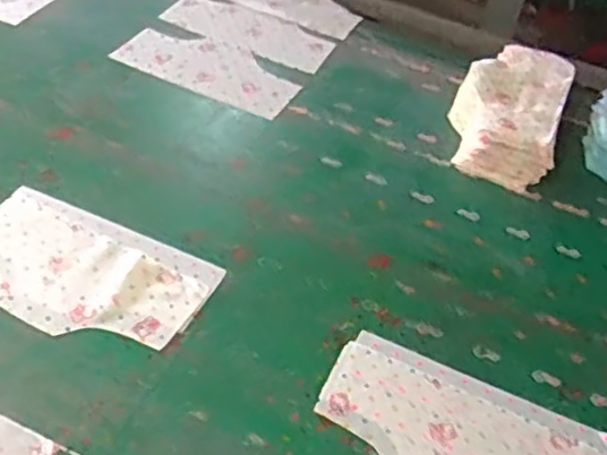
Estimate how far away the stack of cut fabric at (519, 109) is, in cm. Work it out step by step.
Edges: (526, 46), (492, 183)
Actual size ≈ 24.0 cm
Size in pixels = sqrt((526 - 492)^2 + (183 - 46)^2) = 141 px
Focal length ≈ 700 px
Depth = focal length * actual size / size in pixels = 700 * 24.0 / 141 = 119.1 cm
